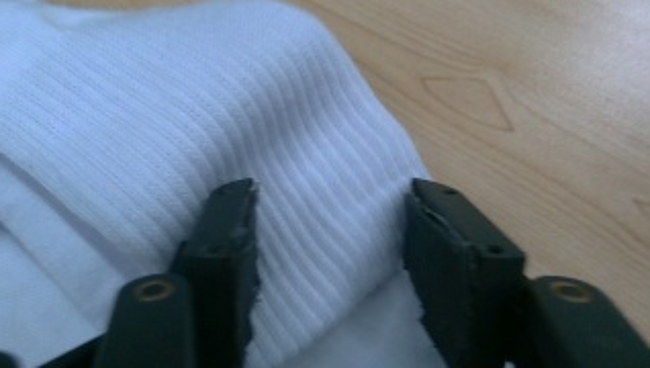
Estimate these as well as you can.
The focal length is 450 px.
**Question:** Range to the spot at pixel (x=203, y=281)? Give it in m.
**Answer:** approximately 0.067 meters

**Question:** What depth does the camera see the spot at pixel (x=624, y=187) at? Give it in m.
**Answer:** approximately 0.131 meters

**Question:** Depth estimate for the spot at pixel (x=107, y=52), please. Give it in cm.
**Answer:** approximately 8.9 centimeters

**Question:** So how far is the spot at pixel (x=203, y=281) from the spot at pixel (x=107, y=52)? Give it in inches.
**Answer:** approximately 2.1 inches

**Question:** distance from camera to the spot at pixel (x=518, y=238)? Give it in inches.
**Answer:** approximately 4.9 inches

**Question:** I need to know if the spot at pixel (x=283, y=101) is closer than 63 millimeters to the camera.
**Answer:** no

